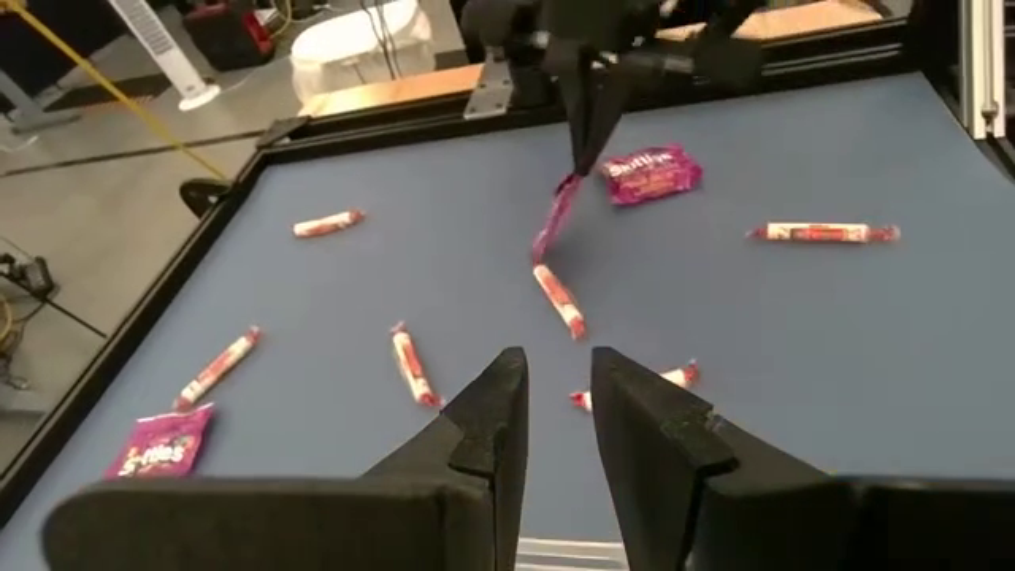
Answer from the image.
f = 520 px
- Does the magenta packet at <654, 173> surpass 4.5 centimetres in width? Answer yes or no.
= Yes.
